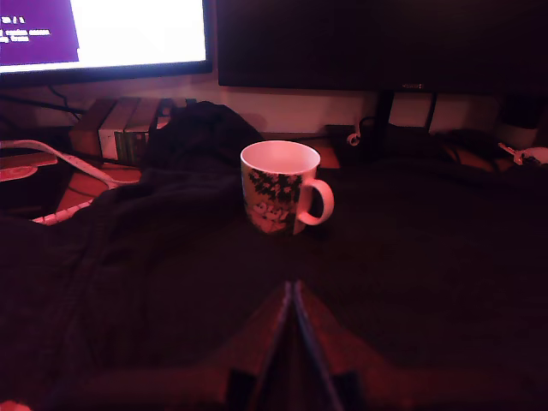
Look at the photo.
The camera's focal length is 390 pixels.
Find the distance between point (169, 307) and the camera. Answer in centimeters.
30 cm
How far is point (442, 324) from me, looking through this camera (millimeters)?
292 mm
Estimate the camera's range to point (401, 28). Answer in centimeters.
51 cm
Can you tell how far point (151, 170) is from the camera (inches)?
17 in
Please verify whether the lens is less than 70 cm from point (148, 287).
Yes
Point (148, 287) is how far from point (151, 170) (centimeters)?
16 cm
